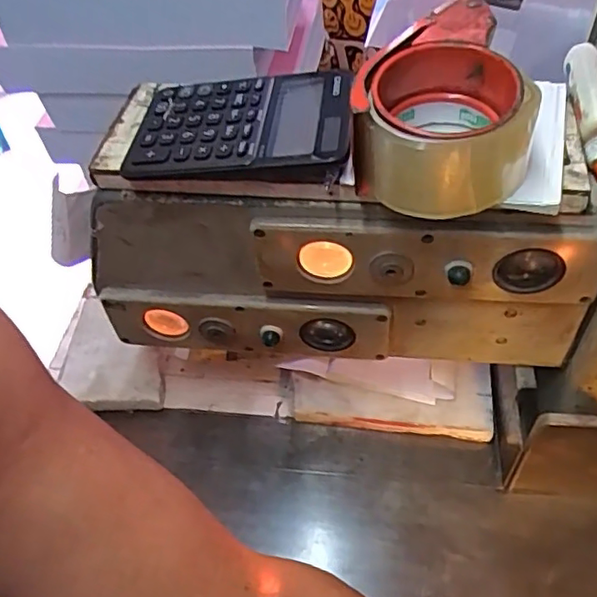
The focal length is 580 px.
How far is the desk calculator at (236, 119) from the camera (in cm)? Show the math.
Edges: (139, 126), (349, 126)
Physical span ≈ 13.9 cm
Span in pixels = 349 − 139 = 210 px
Depth = focal length × physical span ÷ span in pixels = 580 × 13.9 ÷ 210 = 38.4 cm
